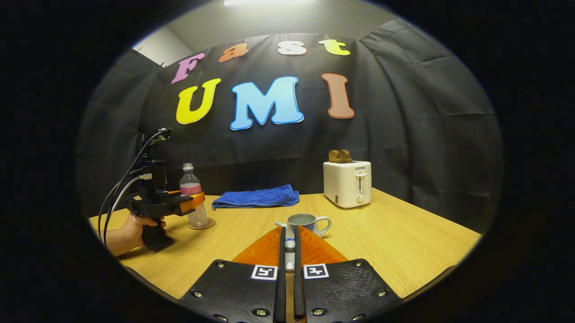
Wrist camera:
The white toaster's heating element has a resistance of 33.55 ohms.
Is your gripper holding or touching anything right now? My gripper is right by the mug on the table and may be touching it, but I can't tell for sure.
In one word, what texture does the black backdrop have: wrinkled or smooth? Wrinkled
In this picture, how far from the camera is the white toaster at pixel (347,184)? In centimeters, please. 41.4
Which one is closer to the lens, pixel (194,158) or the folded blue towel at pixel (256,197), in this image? folded blue towel at pixel (256,197)
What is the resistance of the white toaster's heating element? The white toaster's heating element has a resistance of 33.55 ohms.
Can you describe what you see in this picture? A wooden table holds a mug, a white toaster, a blue towel and a bottle, with a hand gripping a black and orange device on the left and colorful letters reading 'Fast UMI' on a black backdrop behind.
